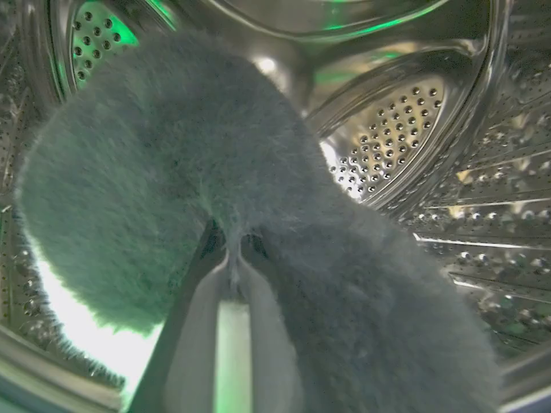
Range to pixel (540,77)? Reply in plain English. Approximately 310 mm.
i need the depth for pixel (28,352)
Reply in plain English. Estimated at 123 mm.
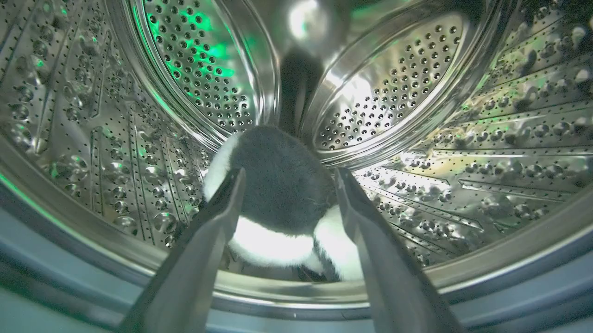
Range to pixel (455,297)? Reply in plain English. Approximately 134 mm.
i need the depth for pixel (441,46)
Reply in plain English. Estimated at 336 mm.
